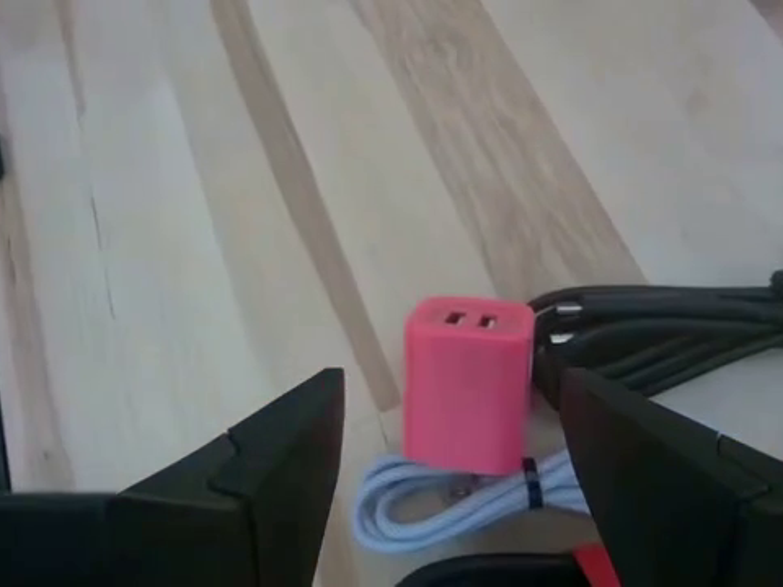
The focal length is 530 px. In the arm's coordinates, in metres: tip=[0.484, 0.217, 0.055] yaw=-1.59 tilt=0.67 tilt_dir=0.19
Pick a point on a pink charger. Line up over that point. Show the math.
Pink charger: at (468, 383)
Going straight down, the gripper lands at: (463, 400)
Offset right in the image ≈ 0.001 m
Offset up in the image ≈ 0.004 m
Image right, in the arm's axes = (cos(yaw), sin(yaw)) = (cos(-1.59), sin(-1.59)) = (-0.019, -1.000)
Image up, in the arm's axes = (-sin(yaw), cos(yaw)) = (1.000, -0.019)
Move = offset right · image right + offset up · image up = 0.001 · (-0.019, -1.000) + 0.004 · (1.000, -0.019) = (0.004, -0.001) m
Goal = tip + move = (0.484, 0.217) + (0.004, -0.001) = (0.488, 0.216) m
Distance to move = √(0.004² + (-0.001)²) = 0.004 m
Lined up already (within 0.02 m)? 0.004 < 0.02, so yes
